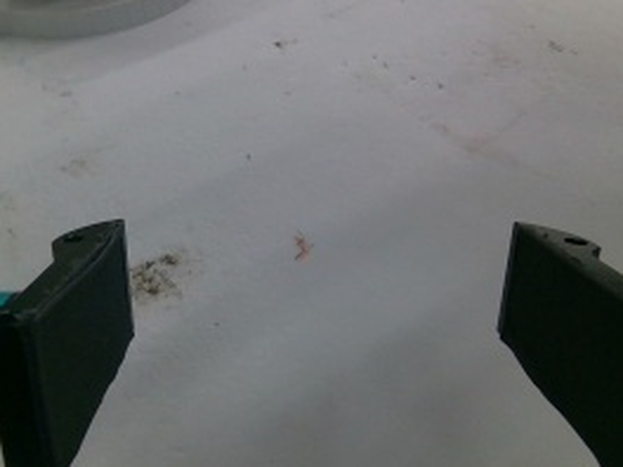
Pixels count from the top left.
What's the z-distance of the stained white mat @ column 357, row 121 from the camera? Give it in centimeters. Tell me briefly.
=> Approximately 24.4 centimetres.
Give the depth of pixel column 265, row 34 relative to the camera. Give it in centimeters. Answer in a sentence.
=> The depth is 29.9 centimetres.
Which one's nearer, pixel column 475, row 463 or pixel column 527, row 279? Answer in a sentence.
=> The nearer one is pixel column 527, row 279.
